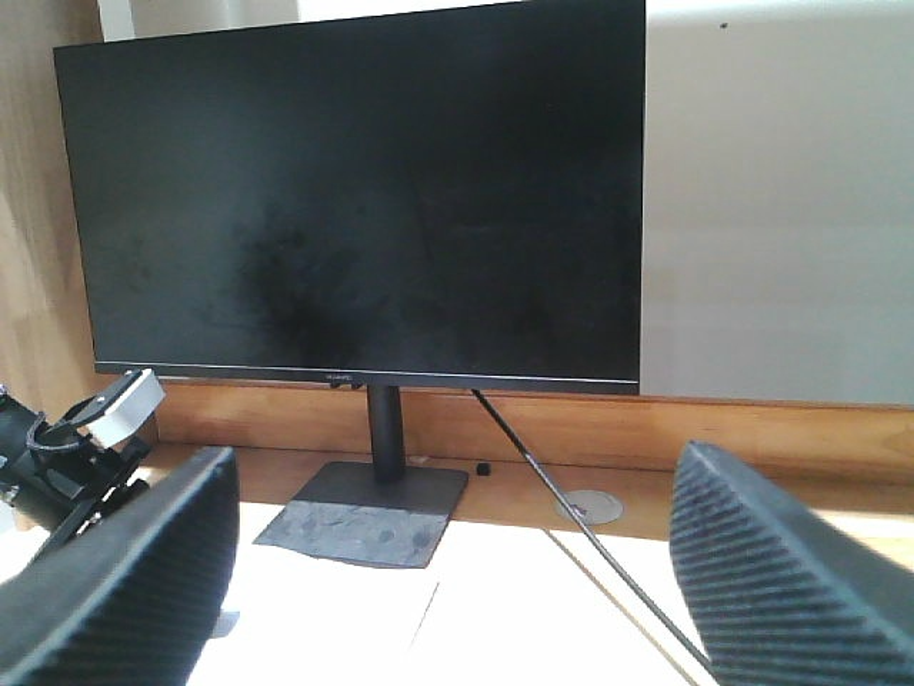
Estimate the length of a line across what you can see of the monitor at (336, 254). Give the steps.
Physical span ≈ 54.3 cm
Opposite edges: (84, 279), (641, 225)
Span in pixels = √((641 - 84)² + (279 - 225)²) = 560 px
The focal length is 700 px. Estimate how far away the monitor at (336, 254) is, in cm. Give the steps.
Distance from the camera = focal length · physical span / span in pixels = 700 · 54.3 / 560 = 67.9 cm
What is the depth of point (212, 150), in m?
0.646
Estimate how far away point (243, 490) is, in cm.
79.4
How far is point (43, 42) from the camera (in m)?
0.726
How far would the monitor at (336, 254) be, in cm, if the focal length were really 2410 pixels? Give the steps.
Distance from the camera = focal length · physical span / span in pixels = 2410 · 54.3 / 560 = 233.7 cm
